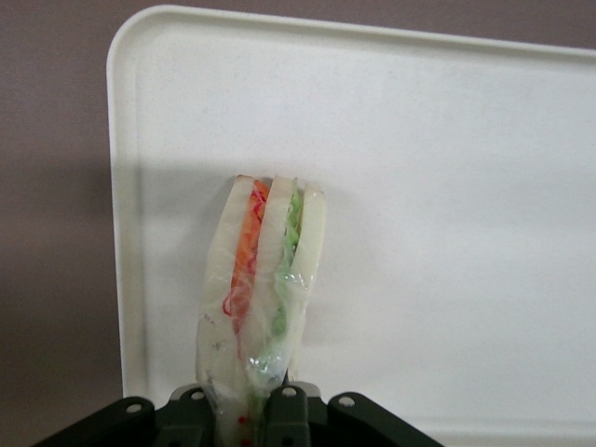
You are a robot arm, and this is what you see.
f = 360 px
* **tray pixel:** (447, 186)
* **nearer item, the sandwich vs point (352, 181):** The sandwich.
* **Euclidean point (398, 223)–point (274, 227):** 10 centimeters.
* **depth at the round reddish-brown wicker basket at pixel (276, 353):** No round reddish-brown wicker basket visible.
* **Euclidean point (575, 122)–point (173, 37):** 24 centimeters.
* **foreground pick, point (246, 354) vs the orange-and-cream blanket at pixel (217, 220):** Orange-and-cream blanket not found.
